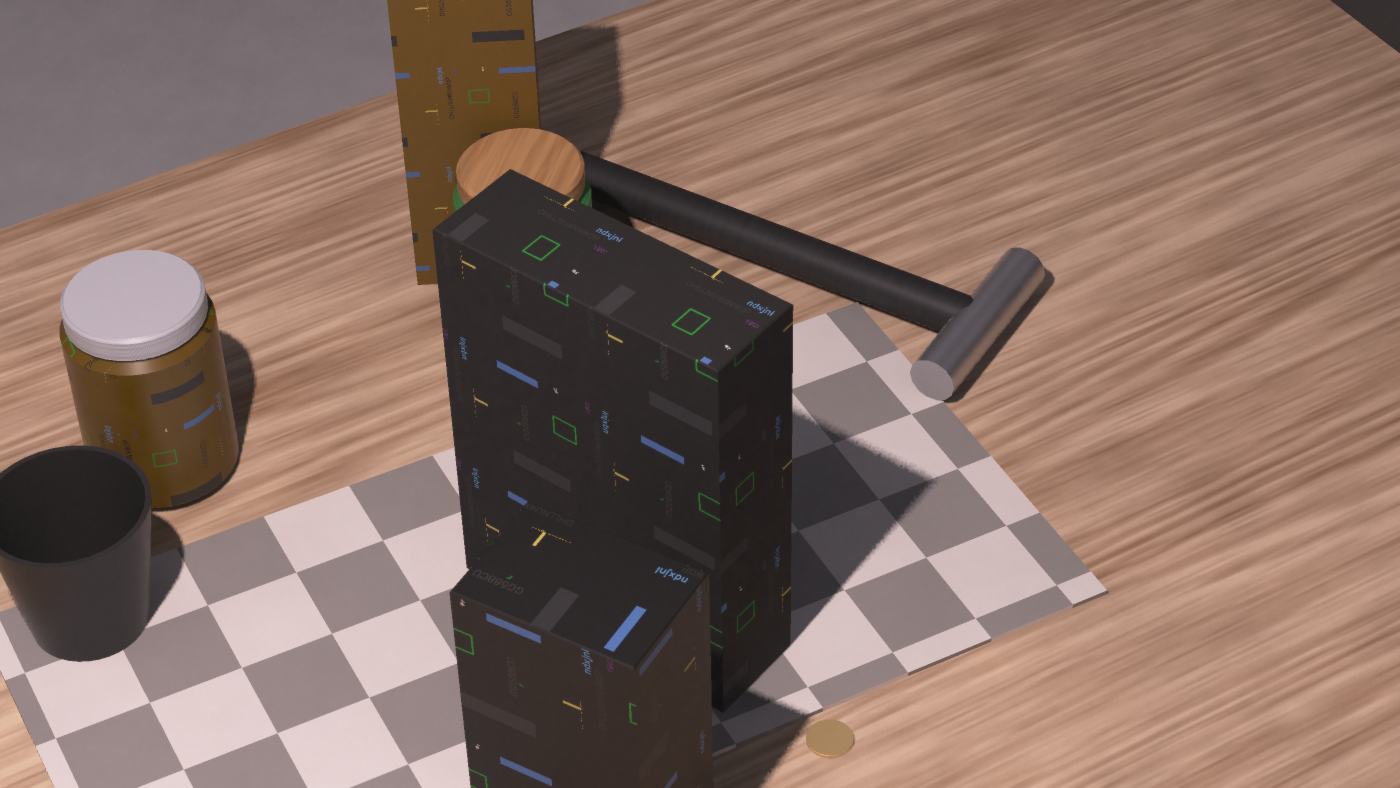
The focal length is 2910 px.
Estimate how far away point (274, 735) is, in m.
1.416
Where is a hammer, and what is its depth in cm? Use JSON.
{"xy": [839, 270], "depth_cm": 163.2}
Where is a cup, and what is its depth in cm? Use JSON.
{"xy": [74, 525], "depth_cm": 147.4}
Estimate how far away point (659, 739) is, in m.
1.278
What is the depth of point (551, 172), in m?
1.559
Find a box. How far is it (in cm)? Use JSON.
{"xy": [623, 401], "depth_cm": 132.5}
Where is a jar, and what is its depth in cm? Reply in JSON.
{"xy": [150, 371], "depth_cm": 146.5}
